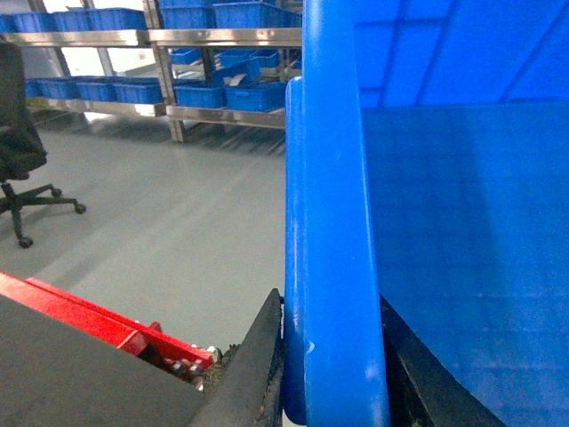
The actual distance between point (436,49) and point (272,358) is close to 22.0 cm.
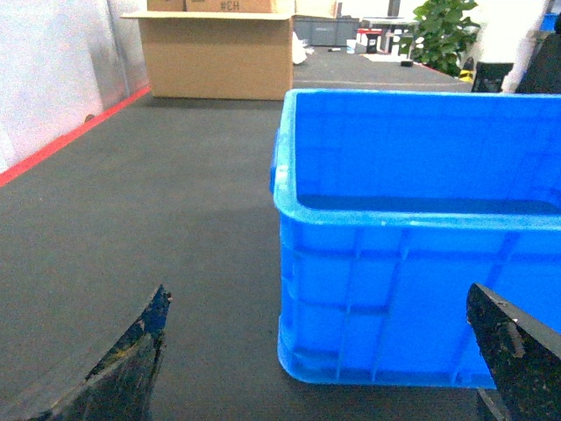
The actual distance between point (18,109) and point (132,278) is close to 58.3 cm.
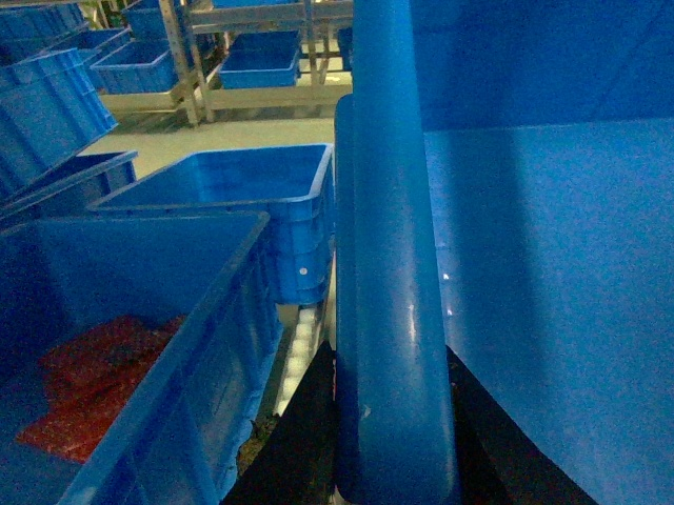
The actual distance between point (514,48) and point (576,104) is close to 7.1 cm.
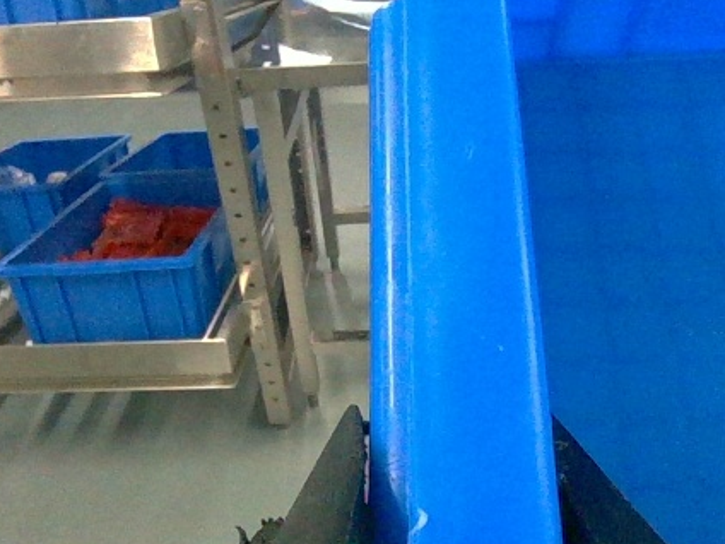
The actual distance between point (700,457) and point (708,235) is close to 8.5 cm.
